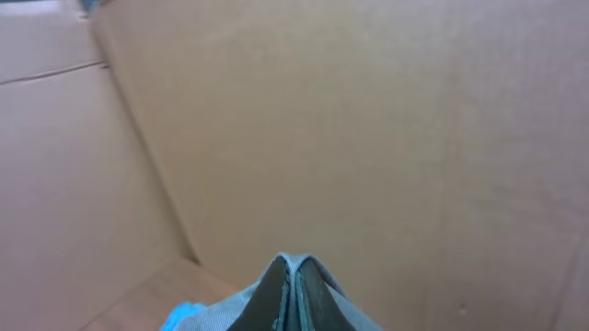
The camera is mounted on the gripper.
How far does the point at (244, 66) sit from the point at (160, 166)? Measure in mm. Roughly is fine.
474
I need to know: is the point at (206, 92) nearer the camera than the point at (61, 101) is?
yes
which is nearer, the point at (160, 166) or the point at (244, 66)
point at (244, 66)
